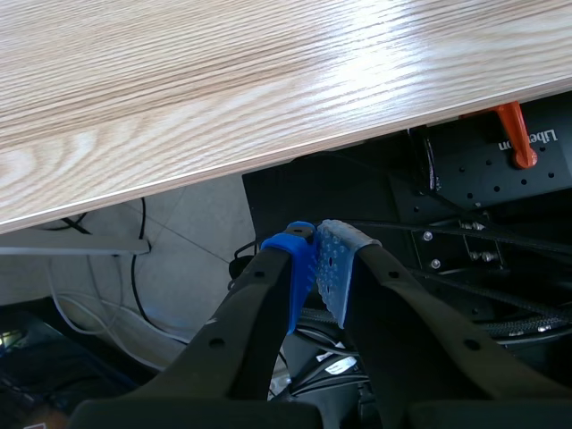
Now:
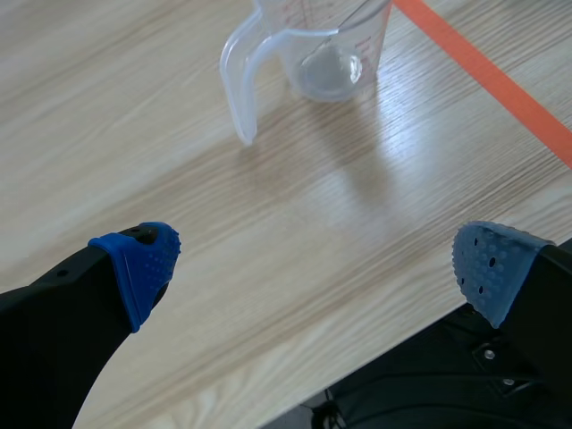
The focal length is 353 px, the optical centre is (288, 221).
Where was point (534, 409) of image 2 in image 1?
[446, 297]
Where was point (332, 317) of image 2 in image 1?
[271, 85]
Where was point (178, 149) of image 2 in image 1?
out of view
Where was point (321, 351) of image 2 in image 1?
[243, 121]
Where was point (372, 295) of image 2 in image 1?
[330, 71]
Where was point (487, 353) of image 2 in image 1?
[425, 236]
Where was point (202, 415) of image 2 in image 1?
[73, 158]
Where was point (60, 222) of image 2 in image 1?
out of view
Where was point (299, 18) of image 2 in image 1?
out of view
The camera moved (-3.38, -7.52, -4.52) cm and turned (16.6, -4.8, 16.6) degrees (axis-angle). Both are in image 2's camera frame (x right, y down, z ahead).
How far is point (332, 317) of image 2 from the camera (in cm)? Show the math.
Same point in image 1: (271, 85)
Lens distortion: small
Without the rotation = (271, 85) rotated by (-16.6, 4.8, -16.6) degrees = (279, 198)
Shift in y = 198 - 317 = -119 px
Pixels from centre = 198 - 221 = -23 px
Depth = (focal length * move down - pixels from centre * move ahead) / shift = (353 * (-7.52) - (-23) * (-4.52)) / (-119) = (-2654.56 - 103.96) / (-119) = -2758.52 / (-119) = 23.2 cm
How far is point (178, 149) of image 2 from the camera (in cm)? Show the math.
Same point in image 1: out of view, so can't triangulate
Depth by eye: about 29.7 cm
